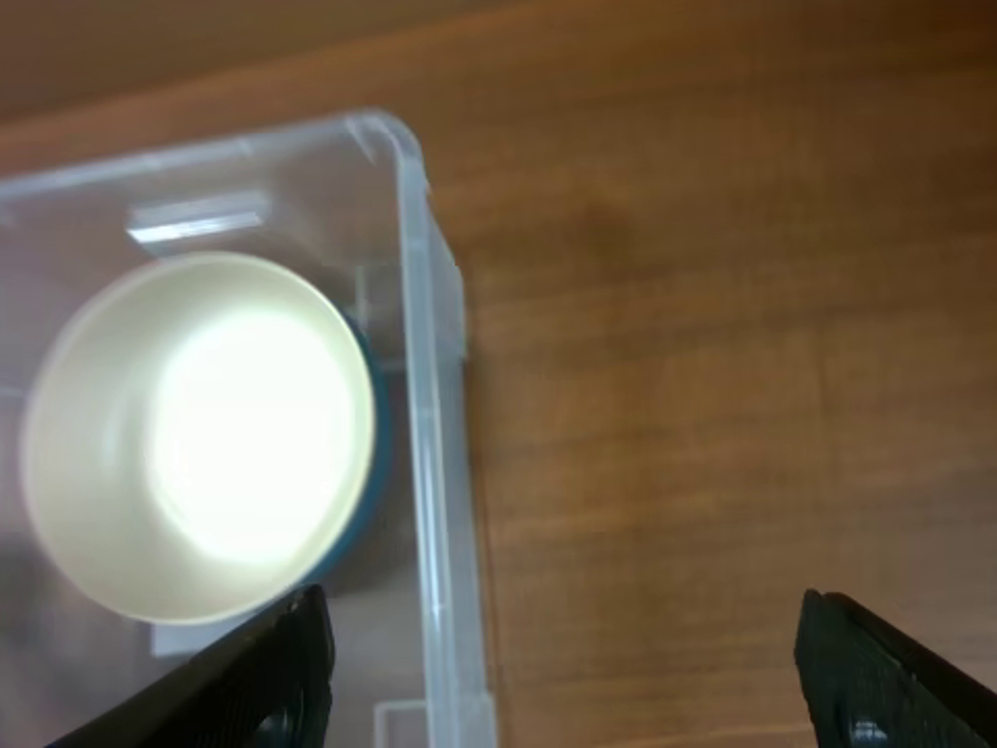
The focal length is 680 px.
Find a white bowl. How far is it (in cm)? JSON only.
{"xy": [198, 439], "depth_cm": 42.1}
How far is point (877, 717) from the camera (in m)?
0.074
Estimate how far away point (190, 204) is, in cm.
37.1
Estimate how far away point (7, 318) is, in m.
0.394
